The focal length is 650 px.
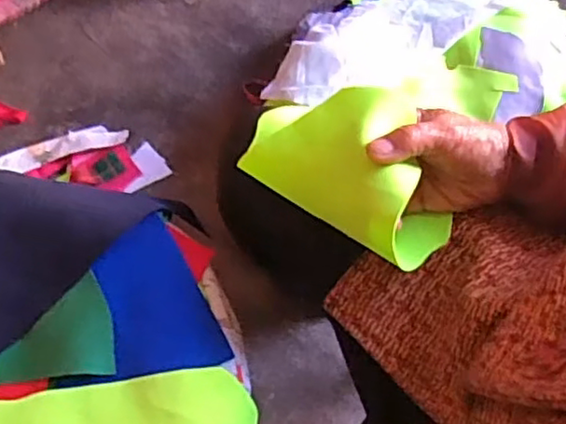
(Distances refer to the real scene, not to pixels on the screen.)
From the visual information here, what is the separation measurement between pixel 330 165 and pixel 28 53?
2.576 feet

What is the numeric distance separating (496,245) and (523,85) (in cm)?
48.7

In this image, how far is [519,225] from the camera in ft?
1.457

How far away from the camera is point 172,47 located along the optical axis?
1.028m

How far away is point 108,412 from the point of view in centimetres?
42.6

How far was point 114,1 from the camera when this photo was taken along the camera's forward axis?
42.39 inches

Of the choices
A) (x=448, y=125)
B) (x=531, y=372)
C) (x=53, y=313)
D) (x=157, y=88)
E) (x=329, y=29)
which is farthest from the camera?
(x=157, y=88)

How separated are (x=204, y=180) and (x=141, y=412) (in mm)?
559

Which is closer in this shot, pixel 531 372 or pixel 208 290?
pixel 531 372

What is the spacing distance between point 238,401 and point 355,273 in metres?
0.113

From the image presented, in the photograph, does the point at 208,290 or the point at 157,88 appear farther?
the point at 157,88

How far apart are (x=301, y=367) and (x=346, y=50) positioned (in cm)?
42.1

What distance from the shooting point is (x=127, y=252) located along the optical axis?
0.465 metres

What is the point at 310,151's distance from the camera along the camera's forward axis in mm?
426

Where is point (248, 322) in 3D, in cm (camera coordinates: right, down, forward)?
(-4.1, 14.0, 84.9)

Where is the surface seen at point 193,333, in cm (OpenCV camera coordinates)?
(-5.8, 8.0, 45.1)

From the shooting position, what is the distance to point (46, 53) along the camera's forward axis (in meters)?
1.050

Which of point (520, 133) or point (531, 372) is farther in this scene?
point (520, 133)

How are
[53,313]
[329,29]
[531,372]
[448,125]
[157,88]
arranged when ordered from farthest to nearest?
[157,88]
[329,29]
[53,313]
[448,125]
[531,372]

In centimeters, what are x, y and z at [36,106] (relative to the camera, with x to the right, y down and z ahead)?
(-36.1, -15.8, 101.0)

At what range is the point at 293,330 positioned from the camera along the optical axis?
85.6 centimetres

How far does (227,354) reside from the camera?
17.61 inches

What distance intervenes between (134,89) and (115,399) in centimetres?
67.2
